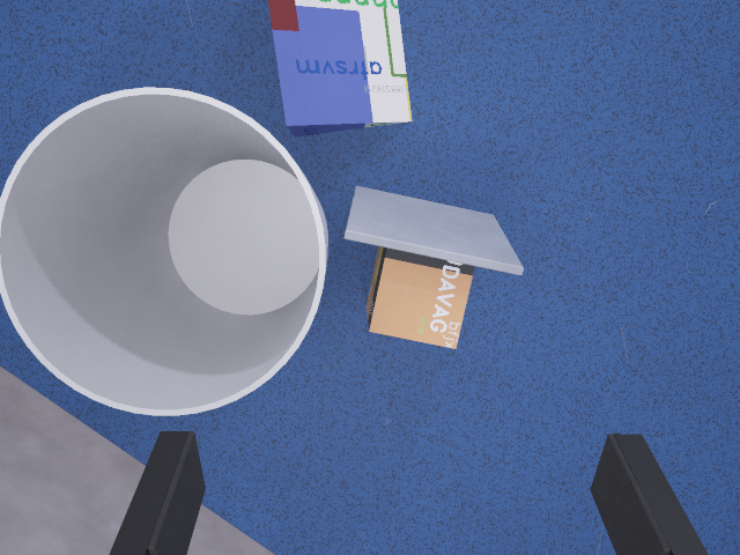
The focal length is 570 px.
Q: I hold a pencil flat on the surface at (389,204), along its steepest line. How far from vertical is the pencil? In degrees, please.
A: 17
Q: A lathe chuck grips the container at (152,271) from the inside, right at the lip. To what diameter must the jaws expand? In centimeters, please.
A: 10.0
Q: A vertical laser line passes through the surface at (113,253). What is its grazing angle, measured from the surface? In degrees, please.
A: 2
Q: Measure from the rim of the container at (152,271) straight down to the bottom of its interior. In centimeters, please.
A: 14.5
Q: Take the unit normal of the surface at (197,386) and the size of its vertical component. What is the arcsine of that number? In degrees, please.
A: 2
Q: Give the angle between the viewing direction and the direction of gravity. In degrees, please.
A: 6
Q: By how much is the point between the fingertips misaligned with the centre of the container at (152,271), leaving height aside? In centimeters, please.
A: 8.7
